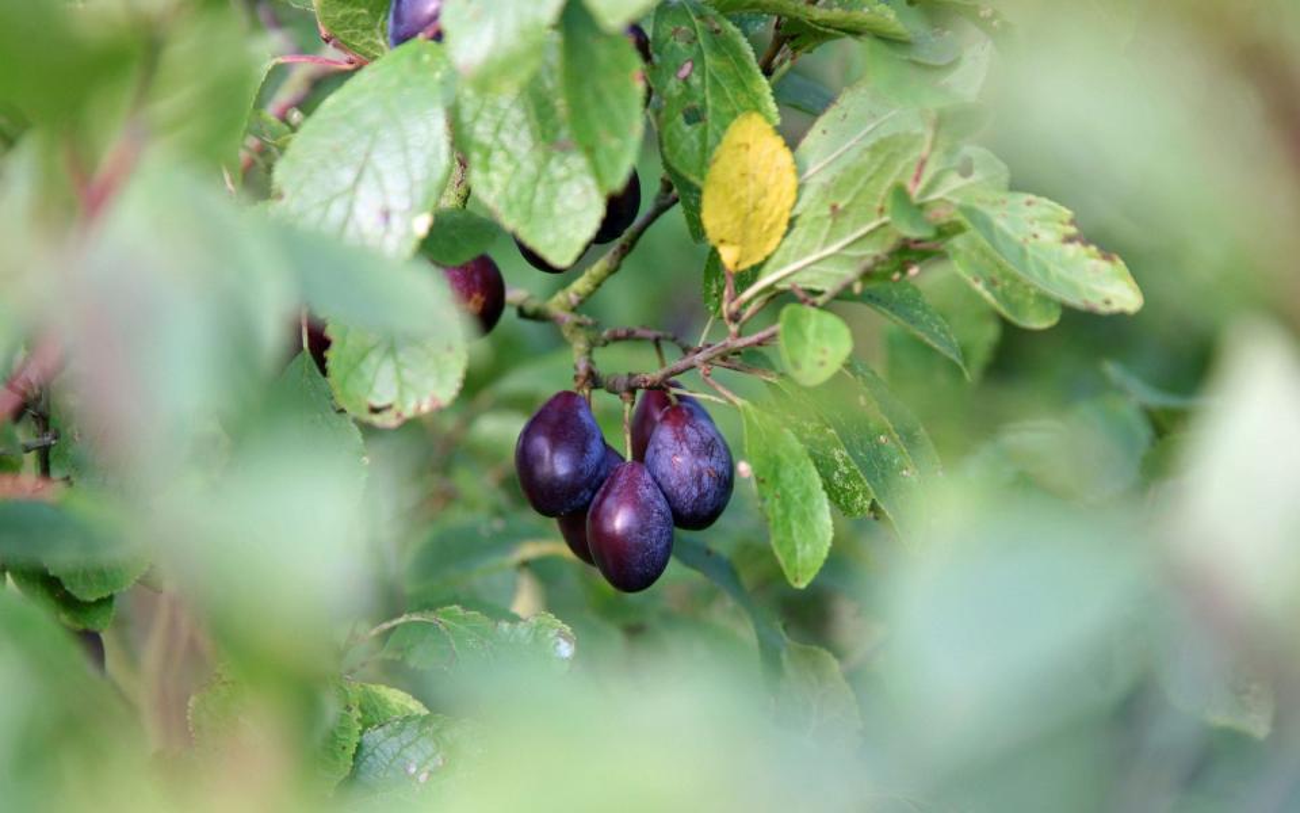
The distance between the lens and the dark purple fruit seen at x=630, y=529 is 530 mm.
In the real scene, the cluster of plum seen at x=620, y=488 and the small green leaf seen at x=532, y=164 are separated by 102 mm, point to point.
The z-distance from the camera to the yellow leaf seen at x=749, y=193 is 498 mm.
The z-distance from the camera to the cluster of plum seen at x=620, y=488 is 539 mm.
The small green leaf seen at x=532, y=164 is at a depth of 475 mm.
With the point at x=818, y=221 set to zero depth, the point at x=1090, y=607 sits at -204 mm.
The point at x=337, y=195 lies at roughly 462 mm from the camera.
